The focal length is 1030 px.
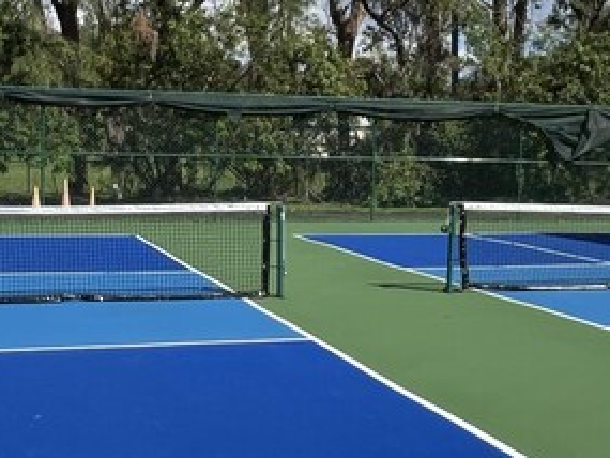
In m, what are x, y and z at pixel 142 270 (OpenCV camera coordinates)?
(-2.20, 0.56, 13.91)

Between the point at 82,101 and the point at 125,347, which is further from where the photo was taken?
the point at 82,101

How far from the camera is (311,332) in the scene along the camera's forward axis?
31.8ft

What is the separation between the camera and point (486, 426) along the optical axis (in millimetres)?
6588

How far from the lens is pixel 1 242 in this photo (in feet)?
55.8

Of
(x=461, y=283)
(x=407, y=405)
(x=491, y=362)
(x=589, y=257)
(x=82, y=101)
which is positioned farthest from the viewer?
(x=82, y=101)

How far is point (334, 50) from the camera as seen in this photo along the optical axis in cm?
2728

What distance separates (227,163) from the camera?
21085 mm

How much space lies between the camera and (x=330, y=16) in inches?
1266

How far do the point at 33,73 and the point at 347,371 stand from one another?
1760 centimetres

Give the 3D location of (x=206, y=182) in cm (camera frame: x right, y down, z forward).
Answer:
(-200, -94, 2093)

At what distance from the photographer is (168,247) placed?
55.7 feet

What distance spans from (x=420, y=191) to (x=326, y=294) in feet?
35.6

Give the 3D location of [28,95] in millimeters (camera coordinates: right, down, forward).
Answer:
(-5380, -2609, 19983)

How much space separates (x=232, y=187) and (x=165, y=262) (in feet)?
21.1

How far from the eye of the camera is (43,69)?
936 inches

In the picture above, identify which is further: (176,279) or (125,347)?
(176,279)

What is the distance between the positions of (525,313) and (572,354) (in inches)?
80.5

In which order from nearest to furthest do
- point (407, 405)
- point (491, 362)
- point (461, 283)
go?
point (407, 405)
point (491, 362)
point (461, 283)

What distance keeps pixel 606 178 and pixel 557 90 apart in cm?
531

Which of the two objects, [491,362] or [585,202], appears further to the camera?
[585,202]

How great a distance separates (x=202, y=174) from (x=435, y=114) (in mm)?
5287

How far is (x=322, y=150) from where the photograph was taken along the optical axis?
72.4ft
